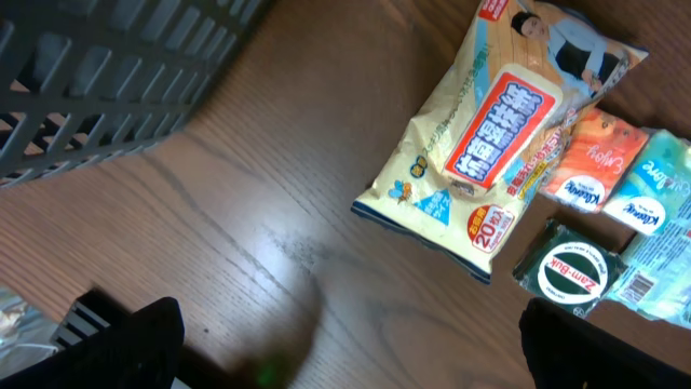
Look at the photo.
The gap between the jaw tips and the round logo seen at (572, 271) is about 0.271 m.
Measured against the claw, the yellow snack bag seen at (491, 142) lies right.
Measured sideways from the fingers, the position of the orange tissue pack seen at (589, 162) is 0.186 m right.
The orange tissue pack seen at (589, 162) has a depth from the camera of 0.268 m.
